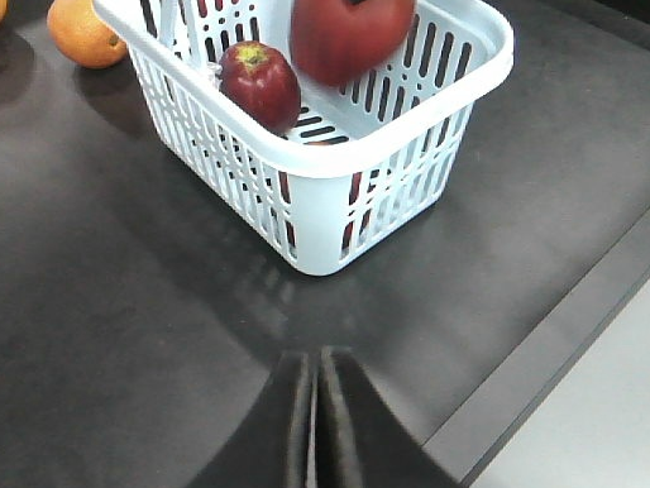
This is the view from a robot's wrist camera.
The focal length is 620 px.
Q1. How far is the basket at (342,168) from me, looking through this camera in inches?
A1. 13.3

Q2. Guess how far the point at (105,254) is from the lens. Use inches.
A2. 18.8

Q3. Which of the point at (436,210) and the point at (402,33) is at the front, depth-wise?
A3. point at (402,33)

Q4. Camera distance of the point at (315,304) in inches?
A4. 17.6

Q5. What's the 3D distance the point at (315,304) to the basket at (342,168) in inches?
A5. 5.5

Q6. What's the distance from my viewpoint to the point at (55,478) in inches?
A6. 14.5

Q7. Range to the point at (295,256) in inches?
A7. 17.3

